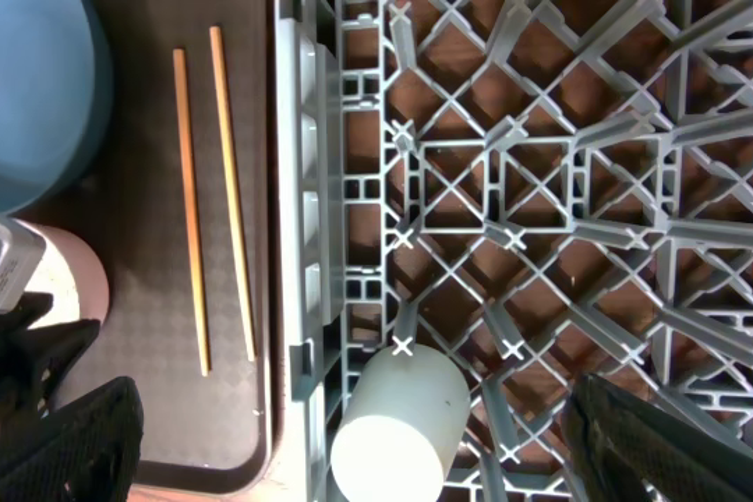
After spinning the image half a turn, is the light blue bowl located at [7, 63] on the right-hand side?
yes
After exchanging the two side halves of this picture, would the right half contain the part of the light blue bowl located at [7, 63]?
yes
Would a gripper entering from the left border of the photo reach the dark brown serving tray located at [208, 424] sooner than one entering from the right border?
yes
